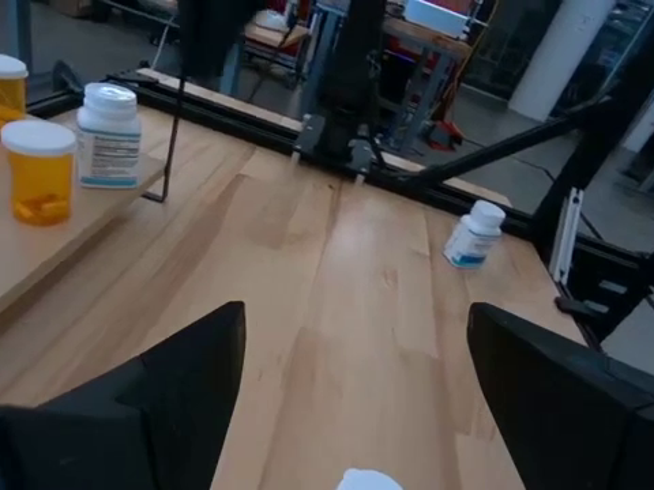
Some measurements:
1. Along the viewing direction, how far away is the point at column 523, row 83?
5.03 metres
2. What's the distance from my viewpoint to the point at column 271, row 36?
1.95 metres
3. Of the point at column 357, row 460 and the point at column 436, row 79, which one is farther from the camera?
The point at column 436, row 79
